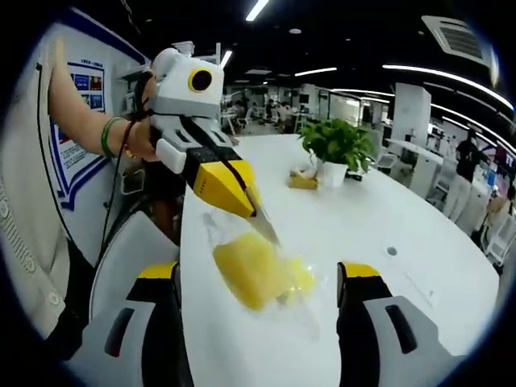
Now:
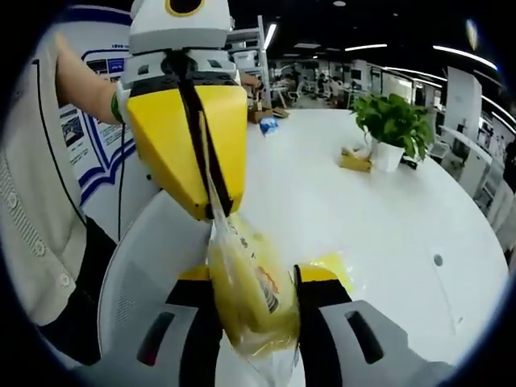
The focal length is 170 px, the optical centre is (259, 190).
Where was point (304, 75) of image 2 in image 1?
[253, 101]
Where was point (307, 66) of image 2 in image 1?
[256, 92]
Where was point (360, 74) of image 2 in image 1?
[308, 98]
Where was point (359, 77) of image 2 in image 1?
[306, 101]
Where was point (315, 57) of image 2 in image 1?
[265, 83]
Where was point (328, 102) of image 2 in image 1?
[276, 127]
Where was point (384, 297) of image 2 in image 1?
hidden
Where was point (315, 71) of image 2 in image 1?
[264, 96]
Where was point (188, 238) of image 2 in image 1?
[162, 258]
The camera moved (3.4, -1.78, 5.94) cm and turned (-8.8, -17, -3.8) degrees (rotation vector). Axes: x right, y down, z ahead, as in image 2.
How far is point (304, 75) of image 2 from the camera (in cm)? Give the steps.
Same point in image 1: (253, 101)
Lens distortion: too large to triangulate
Estimated depth ~ 457.3 cm
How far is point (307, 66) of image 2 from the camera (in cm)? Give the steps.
Same point in image 1: (256, 92)
Lens distortion: too large to triangulate
Estimated depth ~ 436.4 cm
